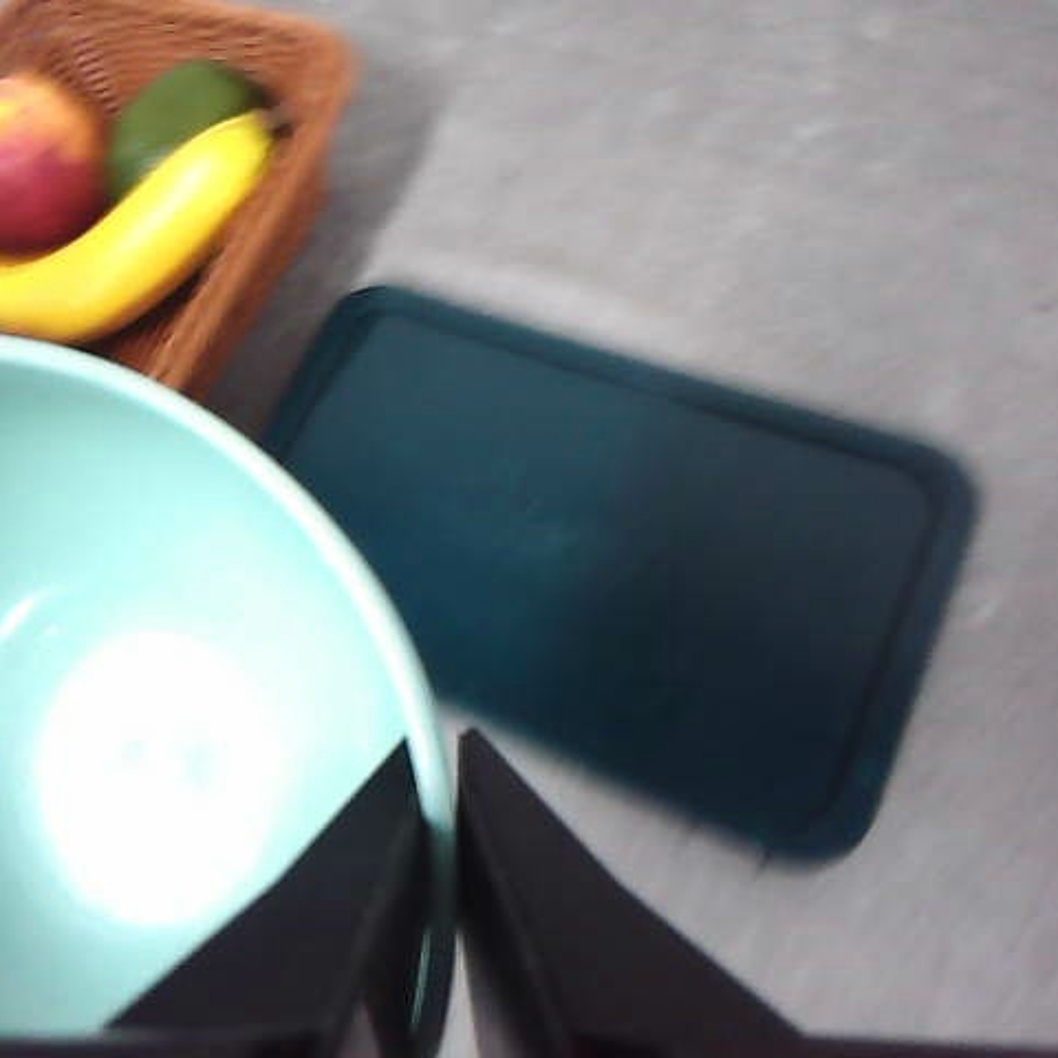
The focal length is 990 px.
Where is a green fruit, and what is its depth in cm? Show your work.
Position in the image: (181, 111)
Edges: (108, 157), (237, 73)
Apparent size = √((237 - 108)² + (157 - 73)²) = 154 px
Real size ≈ 6.5 cm
Depth = focal length · real size / apparent size = 990 · 6.5 / 154 = 41.8 cm
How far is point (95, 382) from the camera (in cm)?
11.7
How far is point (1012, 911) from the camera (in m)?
0.310
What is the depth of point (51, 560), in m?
0.161
